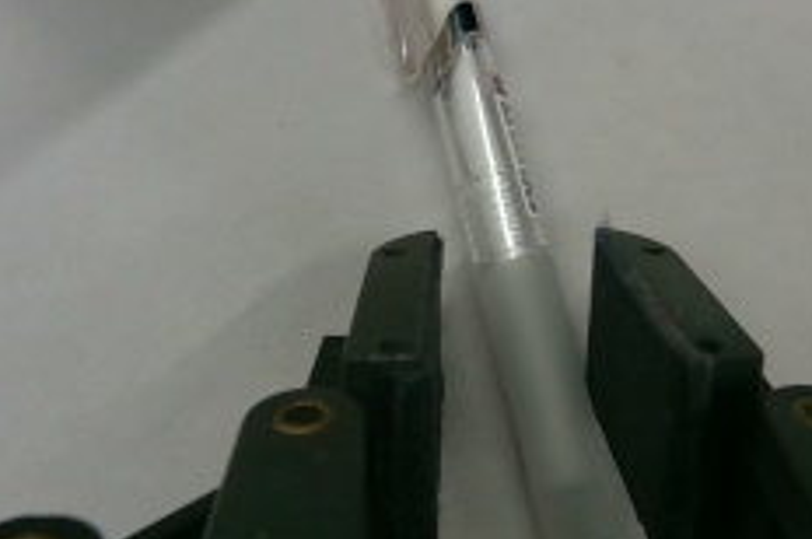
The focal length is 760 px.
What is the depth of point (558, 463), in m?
0.097
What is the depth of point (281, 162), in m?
0.119
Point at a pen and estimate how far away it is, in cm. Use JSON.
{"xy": [575, 491], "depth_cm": 9.6}
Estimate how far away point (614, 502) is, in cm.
9.7
